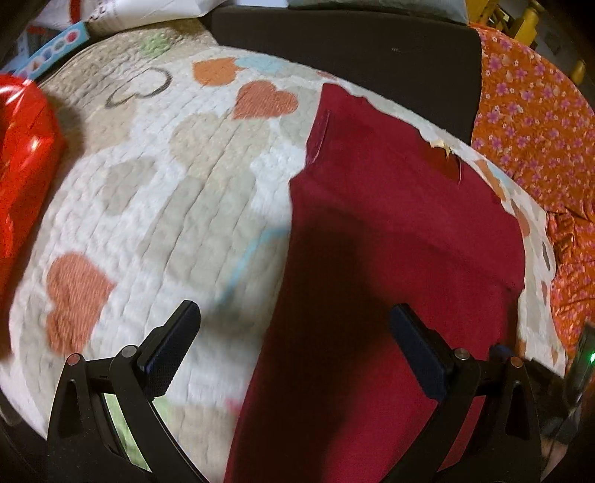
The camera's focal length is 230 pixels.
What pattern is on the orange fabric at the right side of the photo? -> It has a pattern of small purple or pink flowers.
How far does the camera sit from the heart-patterned quilt near (x=167, y=208)? No need to be exact. Say it as you would aloud. -> Eighteen centimetres.
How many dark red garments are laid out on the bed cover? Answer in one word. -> One
The spot at pixel (x=442, y=88) to the heart-patterned quilt near (x=167, y=208), how far? No need to be exact. Say it as you would aloud. -> Fifty-three centimetres.
depth of the dark red shirt near (x=391, y=230)
No need to be exact. Say it as you would aloud. -> Twenty-two centimetres.
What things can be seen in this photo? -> There is a dark red garment, a pale quilt, orange fabric, a shiny red item at the left edge, a black panel at the back and black gripper parts.
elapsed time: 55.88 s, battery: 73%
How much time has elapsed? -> The elapsed time is 55.88 s.
